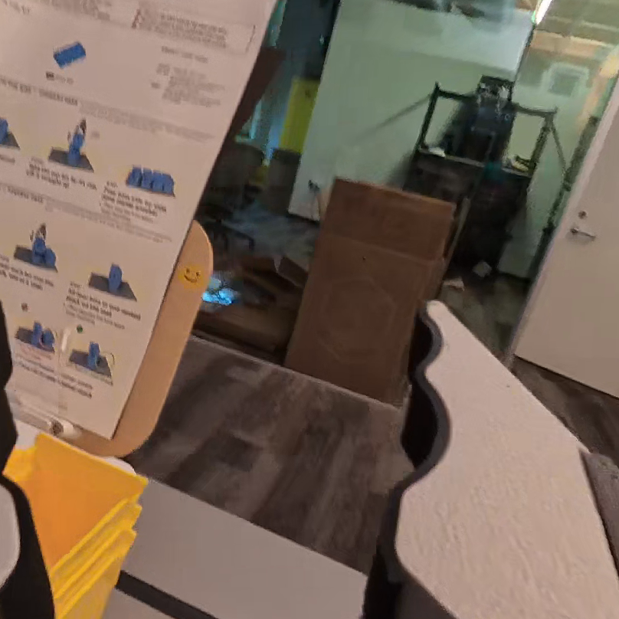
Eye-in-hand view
ok so the brown cardboard box at pixel [374, 283] and pixel [207, 250], which one is further away from the camera in this shot
Reply in plain English. -> Probably the brown cardboard box at pixel [374, 283].
ok so pixel [393, 312] and pixel [322, 615], which one is further away from the camera in this shot
Reply in plain English. -> Probably pixel [393, 312].
ok so pixel [128, 555] and pixel [359, 231], which one is further away from the camera in this shot
Reply in plain English. -> Probably pixel [359, 231].
ok so pixel [157, 477] and pixel [34, 62], which one is further away from the camera in this shot
Reply in plain English. -> Probably pixel [157, 477].
distance from pixel [207, 250] to pixel [393, 312]? A rough figure will do. Reply in plain English. -> Around 2.4 metres, point to point.
Estimate the true distance between the brown cardboard box at pixel [374, 283] and pixel [34, 62]. A rough figure will do. Reply in plain English. -> 2.4 metres
Based on this photo, what's the distance between pixel [157, 477] and pixel [359, 231]? A rough figure will do. Reply in plain English. -> I'd say 1.5 metres.
